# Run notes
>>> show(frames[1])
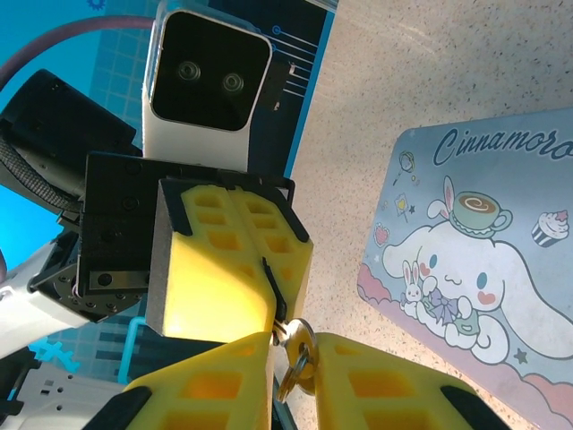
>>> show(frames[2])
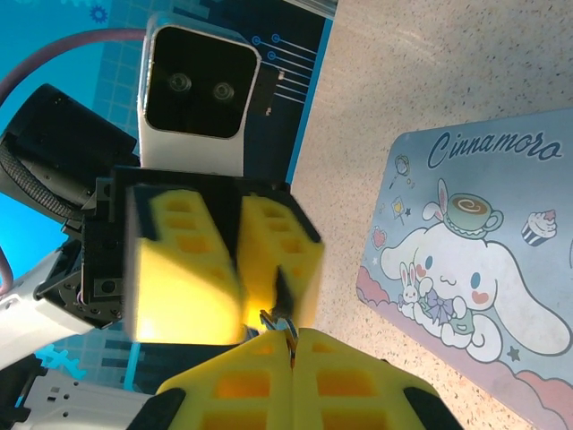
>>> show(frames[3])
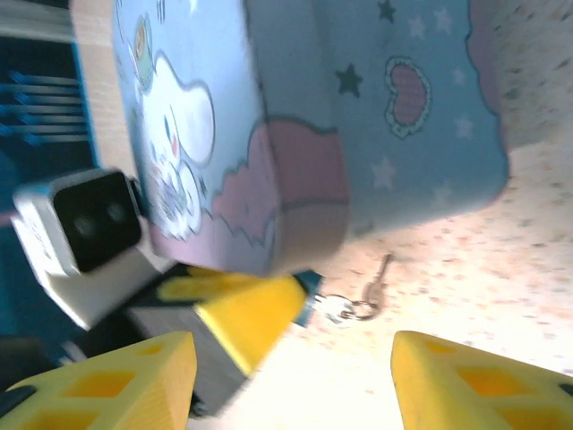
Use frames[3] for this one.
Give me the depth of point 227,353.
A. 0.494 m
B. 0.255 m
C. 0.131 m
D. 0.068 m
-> C. 0.131 m
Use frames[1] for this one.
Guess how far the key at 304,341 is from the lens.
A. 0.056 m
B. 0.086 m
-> B. 0.086 m
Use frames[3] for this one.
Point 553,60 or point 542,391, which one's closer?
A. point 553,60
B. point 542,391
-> B. point 542,391
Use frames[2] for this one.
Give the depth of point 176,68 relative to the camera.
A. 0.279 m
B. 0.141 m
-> B. 0.141 m
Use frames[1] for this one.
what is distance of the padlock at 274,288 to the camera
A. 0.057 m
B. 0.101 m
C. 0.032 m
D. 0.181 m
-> B. 0.101 m
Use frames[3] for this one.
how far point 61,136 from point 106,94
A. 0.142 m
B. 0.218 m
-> B. 0.218 m
